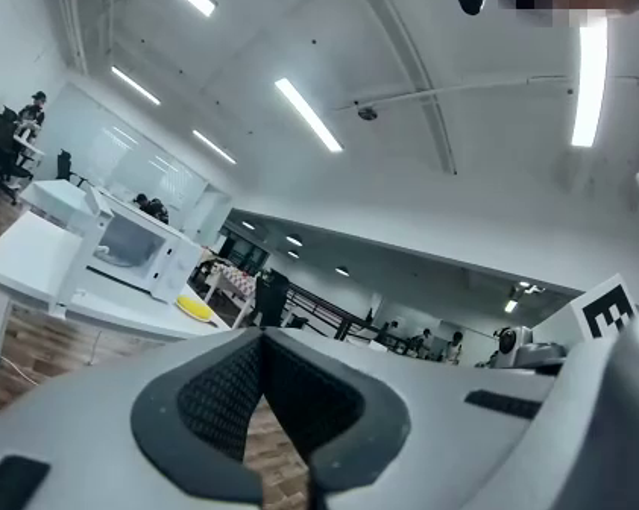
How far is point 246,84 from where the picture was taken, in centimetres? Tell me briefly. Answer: From where the picture was taken, point 246,84 is about 326.2 centimetres away.
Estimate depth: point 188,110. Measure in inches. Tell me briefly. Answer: The distance between the lens and point 188,110 is 176.6 inches.
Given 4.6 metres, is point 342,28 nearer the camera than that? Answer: yes
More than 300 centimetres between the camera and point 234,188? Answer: yes
